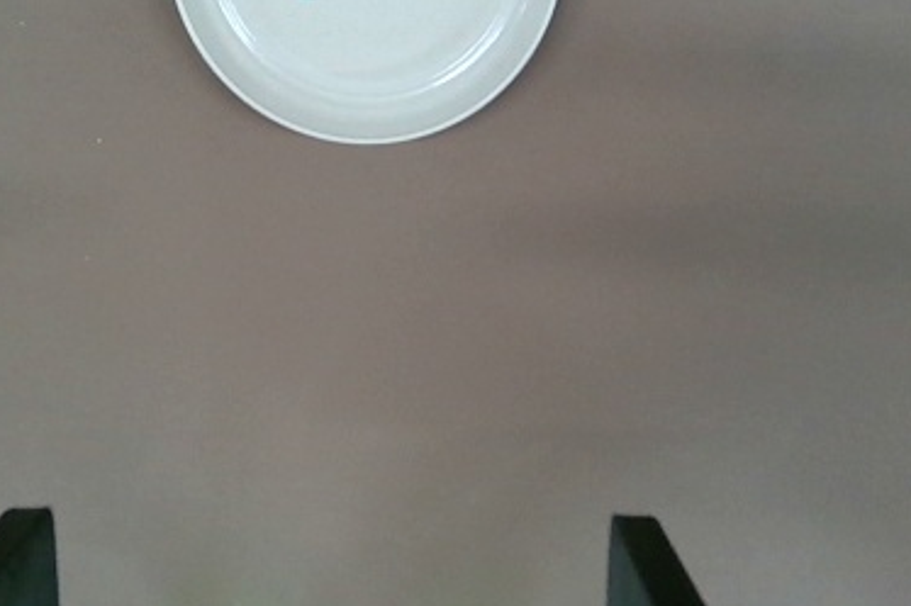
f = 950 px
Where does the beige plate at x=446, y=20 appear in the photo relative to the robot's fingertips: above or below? above
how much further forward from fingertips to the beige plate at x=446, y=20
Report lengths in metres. 0.352 meters
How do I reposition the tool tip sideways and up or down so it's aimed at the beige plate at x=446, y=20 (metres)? 0.037 meters right, 0.112 meters up
